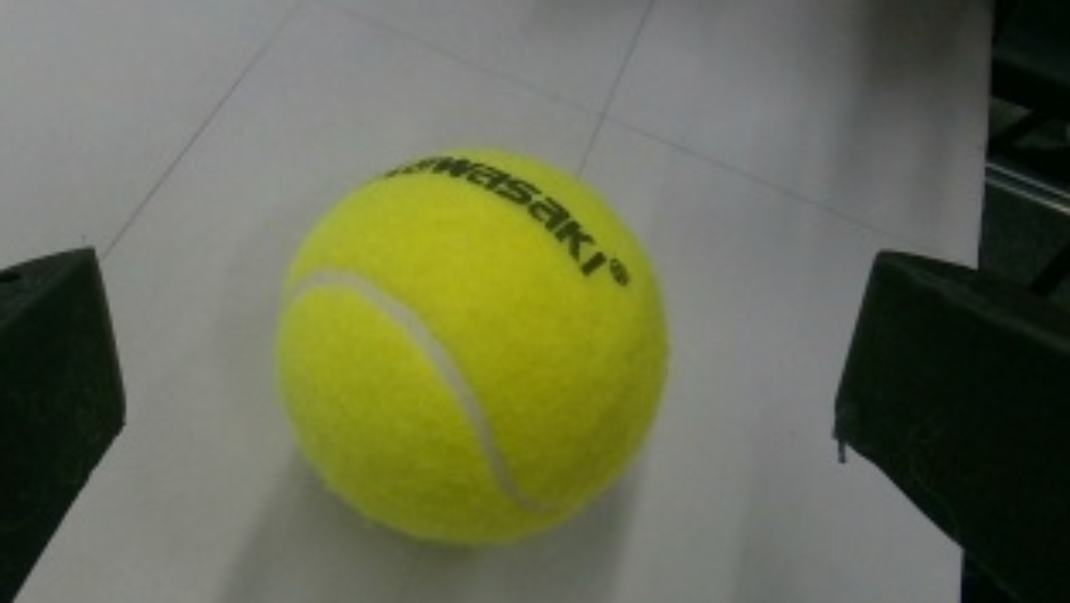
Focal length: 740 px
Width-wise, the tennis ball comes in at 60 millimetres.
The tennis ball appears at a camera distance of 100 millimetres.
